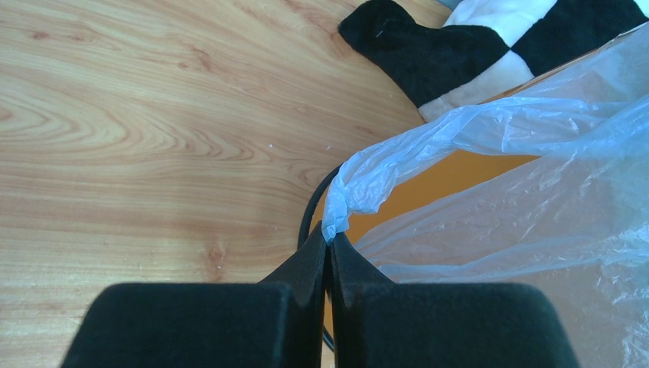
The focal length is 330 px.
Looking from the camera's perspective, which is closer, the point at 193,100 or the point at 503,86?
the point at 193,100

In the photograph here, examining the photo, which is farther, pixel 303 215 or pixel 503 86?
pixel 503 86

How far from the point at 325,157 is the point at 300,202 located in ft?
0.19

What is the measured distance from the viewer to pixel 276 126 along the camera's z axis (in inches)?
12.72

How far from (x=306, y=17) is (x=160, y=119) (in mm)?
204

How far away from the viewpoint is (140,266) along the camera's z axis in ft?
0.79

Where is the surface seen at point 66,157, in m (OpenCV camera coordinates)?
(-0.187, -0.021, 0.231)

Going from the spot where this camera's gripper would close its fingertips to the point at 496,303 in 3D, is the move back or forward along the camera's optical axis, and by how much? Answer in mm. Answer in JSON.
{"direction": "back", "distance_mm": 116}

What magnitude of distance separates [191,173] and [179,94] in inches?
2.75

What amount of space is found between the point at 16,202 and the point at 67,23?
0.14 meters

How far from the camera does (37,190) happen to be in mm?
219

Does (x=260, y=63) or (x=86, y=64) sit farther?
(x=260, y=63)

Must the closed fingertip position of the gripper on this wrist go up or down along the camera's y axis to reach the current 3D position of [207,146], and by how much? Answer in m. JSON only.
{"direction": "up", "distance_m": 0.054}

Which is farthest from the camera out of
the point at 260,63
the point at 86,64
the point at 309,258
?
the point at 260,63

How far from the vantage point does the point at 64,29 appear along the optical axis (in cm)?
24.7

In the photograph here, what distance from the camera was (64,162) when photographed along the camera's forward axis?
230 millimetres

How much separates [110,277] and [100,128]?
11.0 cm

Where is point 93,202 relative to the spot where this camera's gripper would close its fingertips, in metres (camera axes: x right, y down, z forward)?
(-0.168, -0.008, 0.084)

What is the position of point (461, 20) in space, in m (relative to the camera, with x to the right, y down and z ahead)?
(0.169, -0.214, 0.421)

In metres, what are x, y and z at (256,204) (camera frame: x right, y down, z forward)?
(-0.066, 0.015, 0.295)

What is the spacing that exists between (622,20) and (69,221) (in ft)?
1.80

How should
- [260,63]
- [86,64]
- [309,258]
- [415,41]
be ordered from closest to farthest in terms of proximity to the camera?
[309,258] < [86,64] < [260,63] < [415,41]

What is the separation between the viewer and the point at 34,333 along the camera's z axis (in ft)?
0.67

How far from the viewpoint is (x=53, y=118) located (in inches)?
9.14

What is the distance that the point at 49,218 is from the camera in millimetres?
219

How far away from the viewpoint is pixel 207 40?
0.30m

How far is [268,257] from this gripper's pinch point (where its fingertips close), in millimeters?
157
